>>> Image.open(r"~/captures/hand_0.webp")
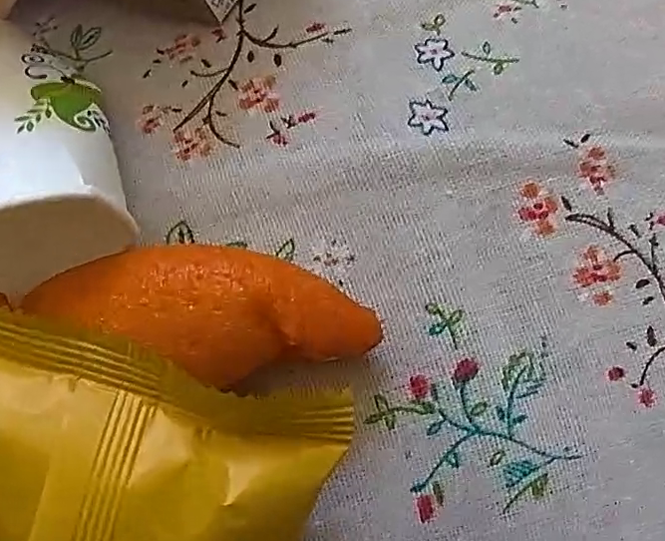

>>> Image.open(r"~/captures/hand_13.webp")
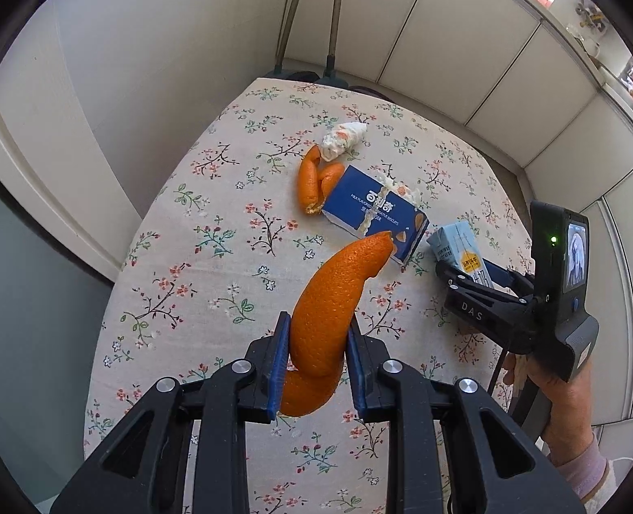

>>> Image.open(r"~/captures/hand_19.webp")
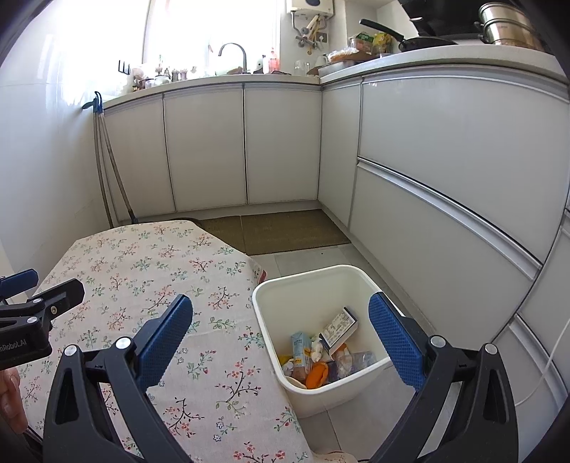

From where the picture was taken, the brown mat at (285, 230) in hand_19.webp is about 43.4 inches away.
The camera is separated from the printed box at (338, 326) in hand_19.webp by 17.3 inches.
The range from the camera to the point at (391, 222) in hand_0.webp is 5.2 inches.
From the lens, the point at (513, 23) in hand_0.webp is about 5.5 inches away.
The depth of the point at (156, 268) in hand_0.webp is 4.5 inches.
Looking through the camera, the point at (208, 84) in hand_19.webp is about 32.3 inches away.
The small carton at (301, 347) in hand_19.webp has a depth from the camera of 17.5 inches.
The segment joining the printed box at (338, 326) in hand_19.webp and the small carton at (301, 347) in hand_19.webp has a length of 3.8 inches.
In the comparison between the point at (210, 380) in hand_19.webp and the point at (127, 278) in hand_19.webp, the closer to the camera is the point at (210, 380) in hand_19.webp.
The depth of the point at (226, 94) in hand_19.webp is 34.3 inches.
